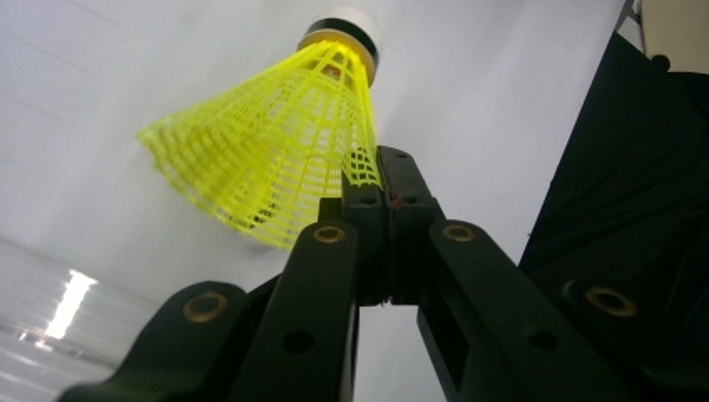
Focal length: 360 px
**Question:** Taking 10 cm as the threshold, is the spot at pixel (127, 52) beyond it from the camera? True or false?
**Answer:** True

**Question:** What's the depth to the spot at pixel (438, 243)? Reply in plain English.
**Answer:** It's about 7.6 cm away.

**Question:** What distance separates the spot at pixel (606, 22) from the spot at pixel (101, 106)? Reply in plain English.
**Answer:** 32.0 cm

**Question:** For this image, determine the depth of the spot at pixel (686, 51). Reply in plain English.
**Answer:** It's roughly 84.5 cm from the lens.

